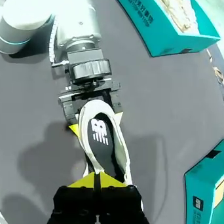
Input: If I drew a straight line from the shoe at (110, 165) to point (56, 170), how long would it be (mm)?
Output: roughly 137 mm
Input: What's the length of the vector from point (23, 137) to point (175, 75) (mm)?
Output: roughly 490 mm
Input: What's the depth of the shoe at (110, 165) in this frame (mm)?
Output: roughly 298 mm
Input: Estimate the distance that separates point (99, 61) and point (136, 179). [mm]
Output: roughly 316 mm
